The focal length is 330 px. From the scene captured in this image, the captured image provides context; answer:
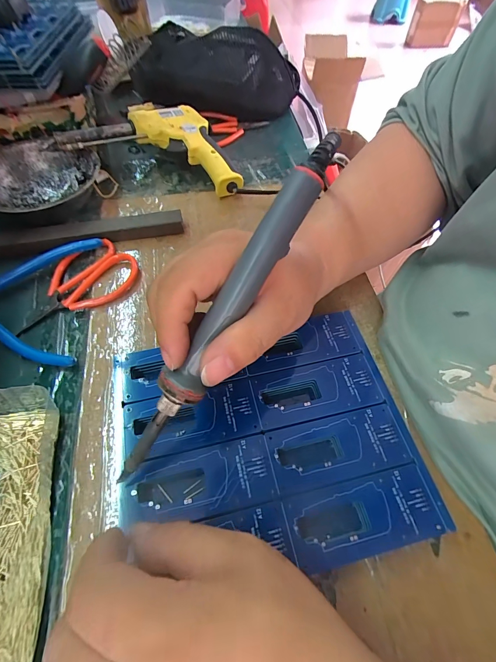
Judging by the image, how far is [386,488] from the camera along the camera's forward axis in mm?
203

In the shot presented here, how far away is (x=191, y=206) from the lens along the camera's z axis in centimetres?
36.7

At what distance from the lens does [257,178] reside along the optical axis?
398 millimetres

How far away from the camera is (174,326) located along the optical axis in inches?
6.48

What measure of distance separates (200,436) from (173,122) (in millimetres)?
364

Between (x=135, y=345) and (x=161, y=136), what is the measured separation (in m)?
0.266

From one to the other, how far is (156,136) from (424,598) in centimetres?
48.1

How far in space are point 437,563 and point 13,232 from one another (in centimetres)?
44.5

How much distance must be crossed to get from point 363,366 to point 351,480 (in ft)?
0.269

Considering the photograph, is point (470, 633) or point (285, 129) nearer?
point (470, 633)

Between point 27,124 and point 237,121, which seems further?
point 237,121

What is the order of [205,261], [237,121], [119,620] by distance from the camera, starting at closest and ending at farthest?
[119,620], [205,261], [237,121]

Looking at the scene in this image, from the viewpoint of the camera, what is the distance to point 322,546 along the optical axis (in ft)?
0.613

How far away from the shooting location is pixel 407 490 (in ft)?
0.668

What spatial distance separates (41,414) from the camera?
24.0 centimetres

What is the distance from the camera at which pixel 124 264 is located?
0.320 meters

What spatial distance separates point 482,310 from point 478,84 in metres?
0.158

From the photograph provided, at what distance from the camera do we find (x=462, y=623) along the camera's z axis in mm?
184

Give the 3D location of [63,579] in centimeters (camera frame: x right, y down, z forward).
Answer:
(-11.0, 14.7, 19.4)

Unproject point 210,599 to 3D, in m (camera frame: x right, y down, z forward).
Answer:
(-0.014, 0.099, 0.120)

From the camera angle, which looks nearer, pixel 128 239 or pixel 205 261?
pixel 205 261

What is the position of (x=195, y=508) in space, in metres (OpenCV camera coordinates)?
(-0.032, 0.107, 0.197)

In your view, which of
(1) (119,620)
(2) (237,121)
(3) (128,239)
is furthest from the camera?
(2) (237,121)
